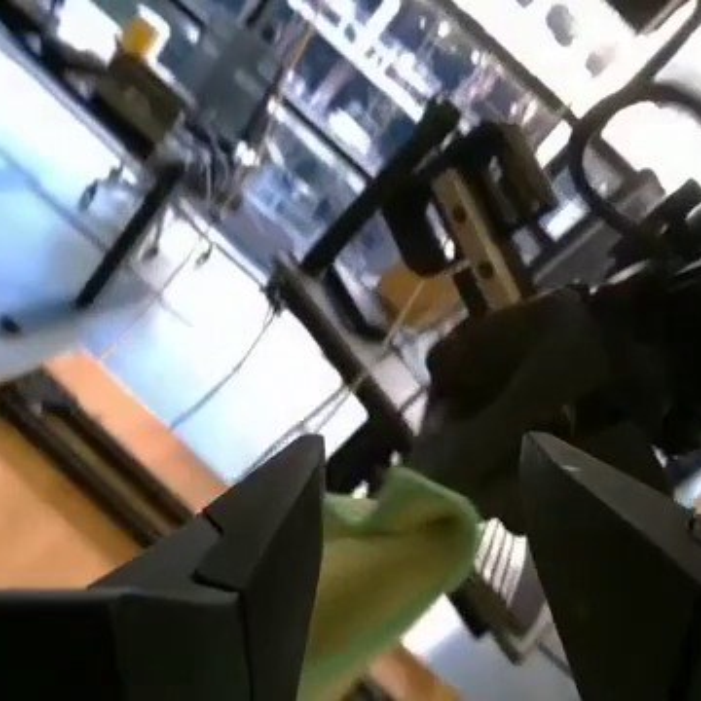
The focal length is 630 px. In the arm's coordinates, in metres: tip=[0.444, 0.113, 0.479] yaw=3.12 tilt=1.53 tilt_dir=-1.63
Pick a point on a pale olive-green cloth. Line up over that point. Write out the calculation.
Pale olive-green cloth: at (400, 534)
Spot straight below the gripper: below the image
Offset right in the image ~ 0.025 m
Offset up in the image ~ 0.028 m
Image right, in the arm's axes = (cos(yaw), sin(yaw)) = (cos(3.12), sin(3.12)) = (-1.000, 0.022)
Image up, in the arm's axes = (-sin(yaw), cos(yaw)) = (-0.022, -1.000)
Move = offset right * image right + offset up * image up = 0.025 * (-1.000, 0.022) + 0.028 * (-0.022, -1.000) = (-0.026, -0.027) m
Goal = tip + move = (0.444, 0.113) + (-0.026, -0.027) = (0.418, 0.086) m
Distance to move = sqrt((-0.026)**2 + (-0.027)**2) = 0.037 m
Lined up before moving (within 0.02 m)? 0.037 >= 0.02, so no
